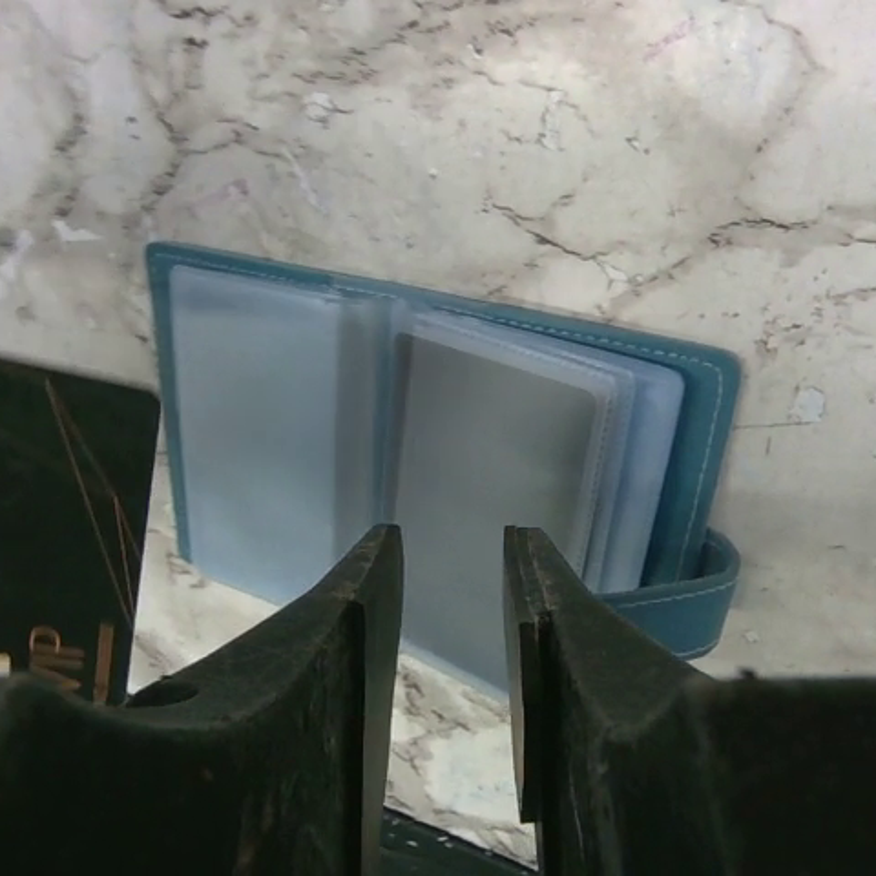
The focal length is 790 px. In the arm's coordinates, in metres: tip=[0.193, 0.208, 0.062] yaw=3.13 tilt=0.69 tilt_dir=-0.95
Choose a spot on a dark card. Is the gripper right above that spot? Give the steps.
Dark card: pixel (20, 442)
Going straight down, the gripper lands at: (532, 473)
Error right in the image ~ -0.064 m
Error up in the image ~ 0.021 m
Image right, in the arm's axes = (cos(yaw), sin(yaw)) = (cos(3.13), sin(3.13)) = (-1.000, 0.012)
Image up, in the arm's axes = (-sin(yaw), cos(yaw)) = (-0.012, -1.000)
Move = error right * image right + error up * image up = -0.064 * (-1.000, 0.012) + 0.021 * (-0.012, -1.000) = (0.064, -0.022) m
Target = tip + move = (0.193, 0.208) + (0.064, -0.022) = (0.257, 0.186) m
Distance to move = sqrt(0.064**2 + (-0.022)**2) = 0.068 m
Lined up (within 0.02 m)? 0.068 >= 0.02, so no
